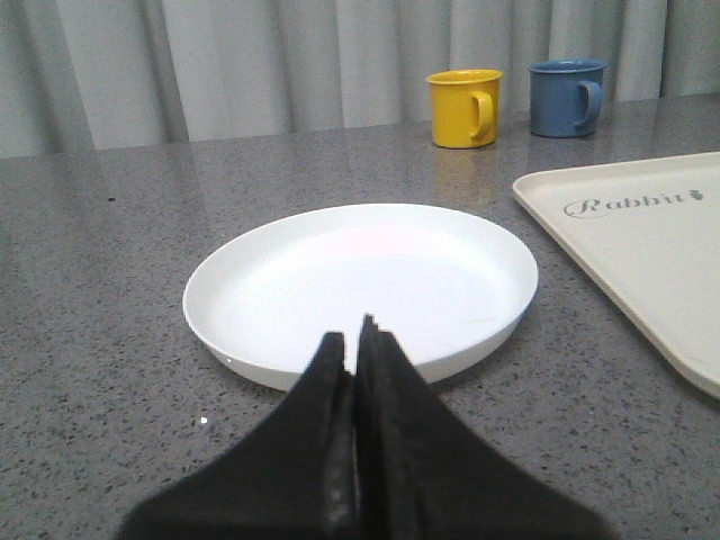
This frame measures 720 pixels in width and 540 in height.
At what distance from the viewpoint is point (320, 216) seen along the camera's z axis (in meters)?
0.381

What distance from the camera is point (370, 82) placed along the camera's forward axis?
2.229 ft

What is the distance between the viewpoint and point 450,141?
1.866 ft

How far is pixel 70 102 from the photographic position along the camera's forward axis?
2.267ft

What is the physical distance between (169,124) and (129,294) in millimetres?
429

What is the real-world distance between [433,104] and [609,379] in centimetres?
40.0

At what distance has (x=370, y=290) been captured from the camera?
314mm

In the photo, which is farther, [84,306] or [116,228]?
[116,228]

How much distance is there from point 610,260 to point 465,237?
0.083 meters

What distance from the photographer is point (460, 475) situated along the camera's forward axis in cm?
6.7

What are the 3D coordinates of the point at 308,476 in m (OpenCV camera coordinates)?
(-0.006, 0.027, 0.065)

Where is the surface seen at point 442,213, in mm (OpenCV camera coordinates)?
(54, -21, 361)

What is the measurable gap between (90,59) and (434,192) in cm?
46.0

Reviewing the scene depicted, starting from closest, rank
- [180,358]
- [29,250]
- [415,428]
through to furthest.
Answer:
[415,428]
[180,358]
[29,250]

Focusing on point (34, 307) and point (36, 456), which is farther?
point (34, 307)

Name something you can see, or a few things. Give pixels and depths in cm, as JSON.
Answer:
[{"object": "plate", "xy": [360, 287], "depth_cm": 31.8}]

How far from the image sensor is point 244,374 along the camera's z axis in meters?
0.238

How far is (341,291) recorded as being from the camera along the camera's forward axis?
316 mm
